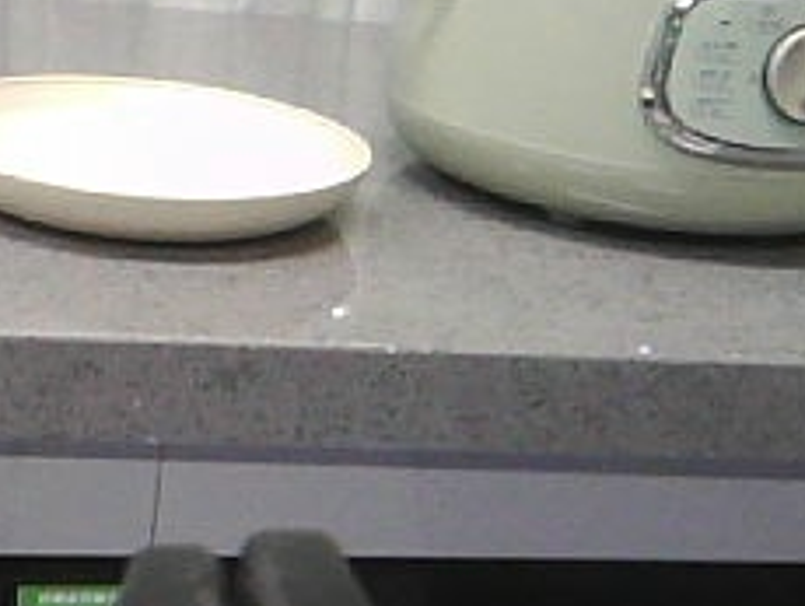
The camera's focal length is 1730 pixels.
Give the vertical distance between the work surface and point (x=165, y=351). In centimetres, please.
0.0 centimetres.
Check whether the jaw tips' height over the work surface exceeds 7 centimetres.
Yes.
